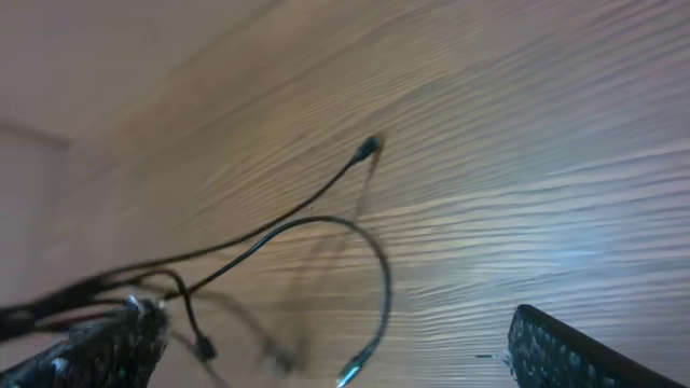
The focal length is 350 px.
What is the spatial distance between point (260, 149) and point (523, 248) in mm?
333

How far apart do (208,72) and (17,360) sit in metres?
0.74

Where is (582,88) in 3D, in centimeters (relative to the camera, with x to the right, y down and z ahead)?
(18.4, -7.9, 26.5)

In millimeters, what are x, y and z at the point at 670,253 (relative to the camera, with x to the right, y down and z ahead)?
(201, 38, 213)

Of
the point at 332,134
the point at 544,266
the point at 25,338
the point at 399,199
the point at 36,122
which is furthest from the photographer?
the point at 36,122

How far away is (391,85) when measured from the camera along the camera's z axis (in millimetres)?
369

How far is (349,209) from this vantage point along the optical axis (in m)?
0.36

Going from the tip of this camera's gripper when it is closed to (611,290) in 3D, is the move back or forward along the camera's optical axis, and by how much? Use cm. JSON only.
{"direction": "forward", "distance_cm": 12.9}

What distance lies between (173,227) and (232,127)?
180 mm

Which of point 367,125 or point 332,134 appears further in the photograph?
point 332,134

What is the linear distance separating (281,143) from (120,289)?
1.282ft

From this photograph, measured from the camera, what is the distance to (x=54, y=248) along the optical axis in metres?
0.80

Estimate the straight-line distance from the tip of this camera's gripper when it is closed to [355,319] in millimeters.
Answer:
241

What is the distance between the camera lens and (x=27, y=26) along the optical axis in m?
0.58

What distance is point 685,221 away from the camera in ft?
0.70

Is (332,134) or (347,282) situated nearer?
(347,282)

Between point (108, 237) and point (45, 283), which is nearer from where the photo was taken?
point (108, 237)

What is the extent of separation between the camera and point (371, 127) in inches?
14.52

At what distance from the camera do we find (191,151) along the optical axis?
0.56 metres

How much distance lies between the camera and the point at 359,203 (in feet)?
1.16

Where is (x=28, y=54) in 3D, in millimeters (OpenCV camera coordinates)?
(-571, -252, 632)

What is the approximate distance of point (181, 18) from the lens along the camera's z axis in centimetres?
57.0

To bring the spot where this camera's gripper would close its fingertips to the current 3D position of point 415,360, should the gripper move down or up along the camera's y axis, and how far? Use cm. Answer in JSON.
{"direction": "down", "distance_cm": 10.1}

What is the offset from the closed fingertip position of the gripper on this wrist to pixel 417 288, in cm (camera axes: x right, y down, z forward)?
(6.4, 4.6, 20.1)

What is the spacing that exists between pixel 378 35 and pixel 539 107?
20.0 cm

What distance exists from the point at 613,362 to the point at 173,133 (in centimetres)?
66.5

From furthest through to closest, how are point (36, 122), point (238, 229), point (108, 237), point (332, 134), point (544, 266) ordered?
point (36, 122) → point (108, 237) → point (238, 229) → point (332, 134) → point (544, 266)
